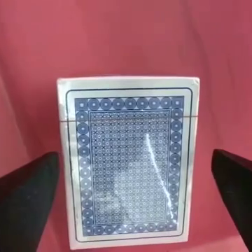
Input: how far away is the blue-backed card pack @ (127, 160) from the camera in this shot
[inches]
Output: 4.4
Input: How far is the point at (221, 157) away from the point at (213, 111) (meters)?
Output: 0.042
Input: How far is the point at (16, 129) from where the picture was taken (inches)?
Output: 4.9
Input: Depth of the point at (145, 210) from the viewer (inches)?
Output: 4.7
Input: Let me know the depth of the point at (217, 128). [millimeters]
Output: 138
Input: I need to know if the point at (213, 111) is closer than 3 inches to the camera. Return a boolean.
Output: False
